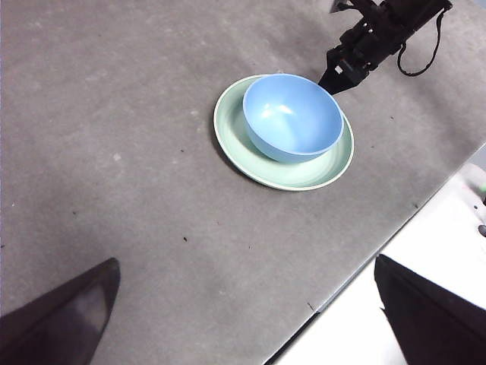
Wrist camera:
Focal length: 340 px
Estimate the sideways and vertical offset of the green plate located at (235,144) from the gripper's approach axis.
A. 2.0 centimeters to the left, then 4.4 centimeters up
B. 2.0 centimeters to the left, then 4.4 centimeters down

B

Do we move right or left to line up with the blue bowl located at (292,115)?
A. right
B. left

A

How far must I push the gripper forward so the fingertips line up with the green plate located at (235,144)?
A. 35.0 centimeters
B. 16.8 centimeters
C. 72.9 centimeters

A

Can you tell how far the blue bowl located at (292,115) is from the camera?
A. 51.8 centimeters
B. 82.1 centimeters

A

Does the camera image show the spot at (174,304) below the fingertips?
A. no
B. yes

B

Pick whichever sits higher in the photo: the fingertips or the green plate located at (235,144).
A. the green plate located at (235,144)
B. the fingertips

A

